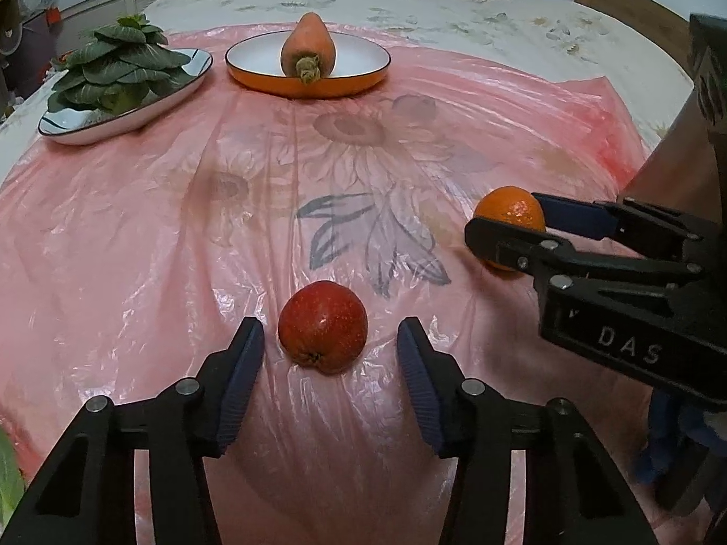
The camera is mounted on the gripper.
[INFO] object width the red apple (m): 0.033
[INFO] distance from the red apple at (322, 334) to the pink plastic sheet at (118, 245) (m): 0.110
[INFO] camera-to-red apple distance (m): 0.105
